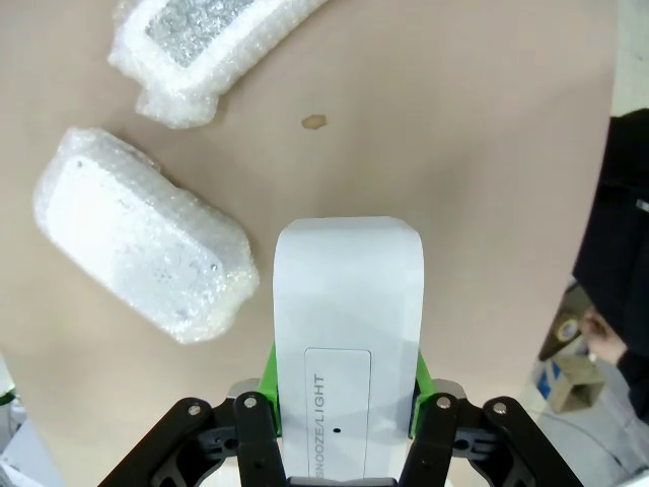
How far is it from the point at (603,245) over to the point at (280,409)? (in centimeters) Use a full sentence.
The segment joining the point at (603,245) and the point at (280,409) has a length of 46.7 cm.

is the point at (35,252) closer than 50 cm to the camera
yes

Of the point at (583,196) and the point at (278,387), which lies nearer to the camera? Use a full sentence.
Comparing the point at (583,196) with the point at (278,387), the nearer to the camera is the point at (278,387).

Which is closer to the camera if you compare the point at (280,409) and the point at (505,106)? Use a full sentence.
Of the point at (280,409) and the point at (505,106), the lower depth value goes to the point at (280,409).

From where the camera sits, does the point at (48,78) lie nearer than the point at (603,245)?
yes

